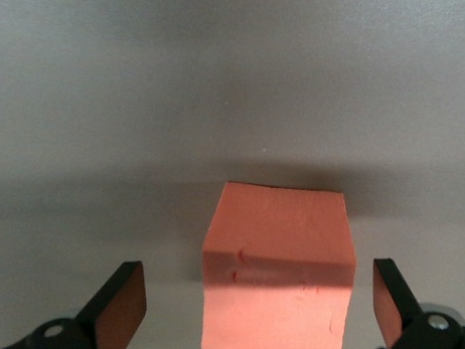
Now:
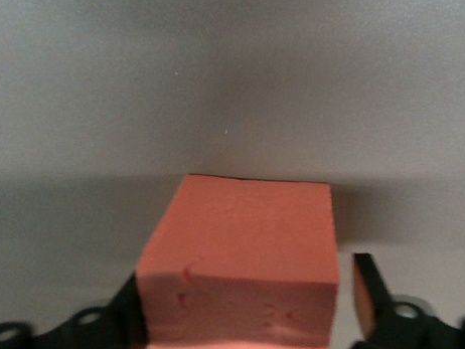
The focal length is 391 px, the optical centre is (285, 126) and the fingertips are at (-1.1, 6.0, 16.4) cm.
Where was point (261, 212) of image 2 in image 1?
[291, 213]
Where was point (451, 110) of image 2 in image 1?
[443, 111]
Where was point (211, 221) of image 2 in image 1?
[253, 218]
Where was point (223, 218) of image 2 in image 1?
[262, 216]
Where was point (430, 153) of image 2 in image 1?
[425, 146]
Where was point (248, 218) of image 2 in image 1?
[281, 217]
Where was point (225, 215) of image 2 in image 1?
[263, 214]
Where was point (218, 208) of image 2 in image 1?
[257, 209]
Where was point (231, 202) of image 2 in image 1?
[267, 204]
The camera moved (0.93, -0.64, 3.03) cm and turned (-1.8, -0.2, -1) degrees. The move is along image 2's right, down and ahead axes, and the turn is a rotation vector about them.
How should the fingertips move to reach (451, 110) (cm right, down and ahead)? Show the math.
In image 1: (443, 111)
Lens distortion: small, but there's too little parallax to triangulate reliably
Depth ≈ 15.6 cm
Right of the camera = (x − centre x) × depth / focal length = (451 − 285) × 15.6 / 391 = 6.6 cm
Down from the camera = (y − centre y) × depth / focal length = (110 − 126) × 15.6 / 391 = -0.6 cm
Offset = (right, down, depth) − fingertips = (6.6, -0.6, 15.6) − (-1.1, 6.0, 16.4) = (7.7, -6.6, -0.8) cm
Between the fingers? no
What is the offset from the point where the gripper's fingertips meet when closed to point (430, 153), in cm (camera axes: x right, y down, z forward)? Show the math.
In image 1: (425, 146)
Lens distortion: small
Corrected for the turn = (425, 146) rotated by (1.8, 0.2, 1) degrees = (426, 136)
Parallax in y = 136 − 153 = -17 px
Pixels from centre = 136 − 126 = 10 px
Depth = (focal length × move down − pixels from centre × move ahead) / parallax = (391 × (-0.64) − 10 × 3.03) / (-17) = (-250.24 − 30.3) / (-17) = -280.54 / (-17) = 16.5 cm
Right of the camera = (x − centre x) × depth / focal length = (430 − 285) × 16.5 / 391 = 6.1 cm
Down from the camera = (y − centre y) × depth / focal length = (153 − 126) × 16.5 / 391 = 1.1 cm
Offset = (right, down, depth) − fingertips = (6.1, 1.1, 16.5) − (-1.1, 6.0, 16.4) = (7.2, -4.9, 0.1) cm
Between the fingers? no
